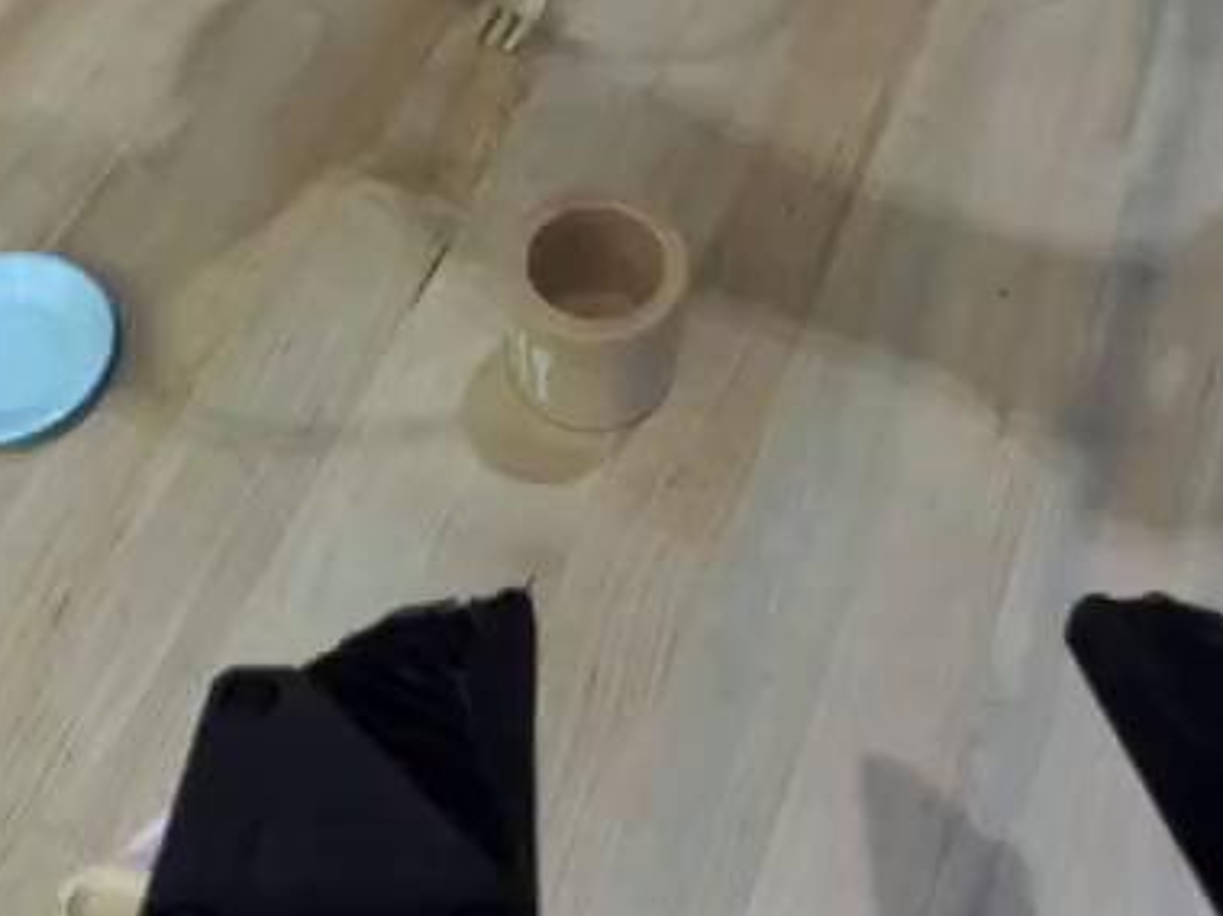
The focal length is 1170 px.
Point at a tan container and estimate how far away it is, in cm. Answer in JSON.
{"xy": [601, 269], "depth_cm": 39.1}
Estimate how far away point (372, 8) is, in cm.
49.5
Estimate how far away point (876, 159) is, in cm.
45.5
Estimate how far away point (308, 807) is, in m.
0.120
